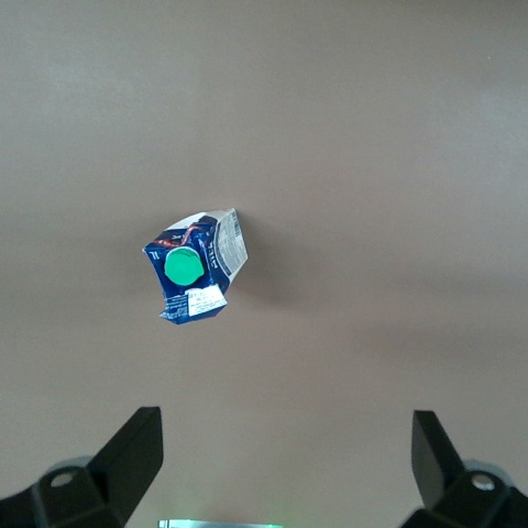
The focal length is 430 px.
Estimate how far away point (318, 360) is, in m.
0.62
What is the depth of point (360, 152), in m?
0.55
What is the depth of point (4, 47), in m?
0.49
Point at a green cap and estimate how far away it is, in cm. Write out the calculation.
Position in the image: (183, 266)
Opposite edges: (176, 247), (189, 284)
Apparent size = sqrt((189 - 176)^2 + (284 - 247)^2) = 39 px
True size: about 3.4 cm
Depth = focal length * true size / apparent size = 430 * 3.4 / 39 = 37.5 cm
